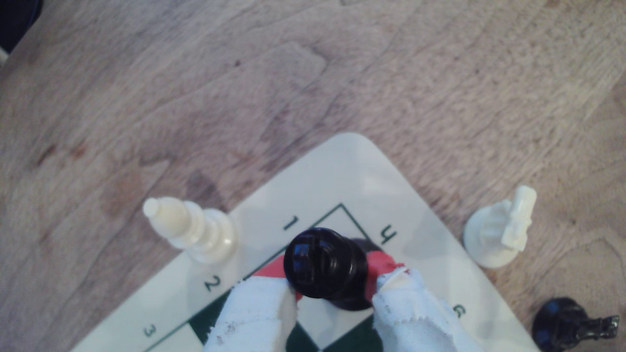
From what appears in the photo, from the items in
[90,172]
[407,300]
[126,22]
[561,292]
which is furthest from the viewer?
[126,22]

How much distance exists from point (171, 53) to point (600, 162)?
20.7cm

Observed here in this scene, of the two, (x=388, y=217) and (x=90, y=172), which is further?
(x=90, y=172)

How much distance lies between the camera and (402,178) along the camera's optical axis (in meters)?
0.143

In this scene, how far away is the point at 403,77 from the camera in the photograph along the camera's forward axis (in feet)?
0.509

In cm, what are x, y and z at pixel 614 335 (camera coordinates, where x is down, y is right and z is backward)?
(4.6, 8.6, -8.0)

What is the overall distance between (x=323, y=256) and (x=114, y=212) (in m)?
0.111

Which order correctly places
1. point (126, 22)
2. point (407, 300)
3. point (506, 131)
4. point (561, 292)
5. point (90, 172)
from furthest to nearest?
1. point (126, 22)
2. point (90, 172)
3. point (506, 131)
4. point (561, 292)
5. point (407, 300)

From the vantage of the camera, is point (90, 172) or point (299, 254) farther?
point (90, 172)

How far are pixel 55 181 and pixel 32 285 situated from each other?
0.064m

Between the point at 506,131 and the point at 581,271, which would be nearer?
the point at 581,271

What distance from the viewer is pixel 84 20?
0.210m

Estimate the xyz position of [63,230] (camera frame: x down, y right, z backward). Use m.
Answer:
(0.024, -0.136, -0.162)

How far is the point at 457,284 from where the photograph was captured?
0.422ft

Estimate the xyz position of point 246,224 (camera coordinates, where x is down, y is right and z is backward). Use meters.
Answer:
(0.015, -0.031, -0.147)

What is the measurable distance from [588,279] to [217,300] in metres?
0.144

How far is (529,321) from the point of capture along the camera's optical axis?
0.121m

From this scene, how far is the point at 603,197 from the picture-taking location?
0.127m

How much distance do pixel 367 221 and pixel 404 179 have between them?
0.020 meters

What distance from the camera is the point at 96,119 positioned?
177 mm

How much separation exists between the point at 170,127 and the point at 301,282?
104 mm

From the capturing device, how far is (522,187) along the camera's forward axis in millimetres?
101

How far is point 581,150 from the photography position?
13.4 centimetres
